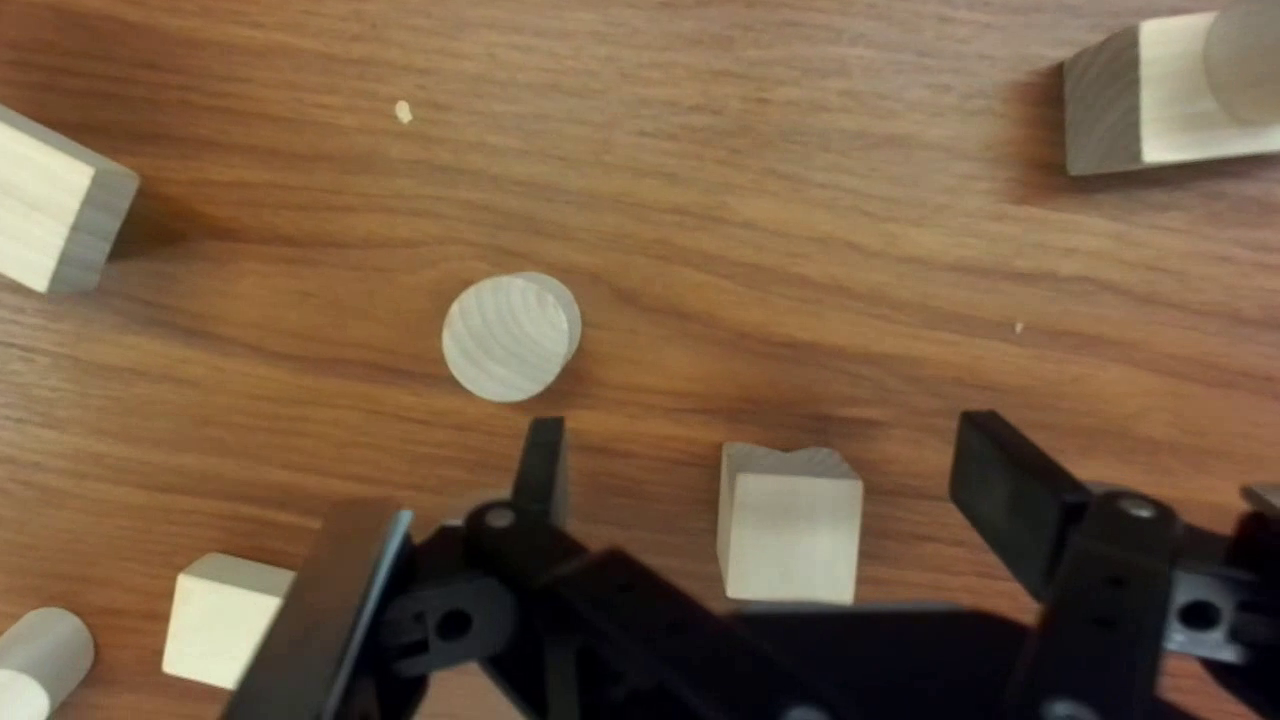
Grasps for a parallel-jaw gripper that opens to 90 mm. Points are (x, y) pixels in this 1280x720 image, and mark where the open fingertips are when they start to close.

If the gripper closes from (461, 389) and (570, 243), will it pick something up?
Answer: Yes

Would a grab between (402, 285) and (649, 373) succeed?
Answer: Yes

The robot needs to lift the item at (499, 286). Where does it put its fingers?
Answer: [[472, 243], [579, 406]]

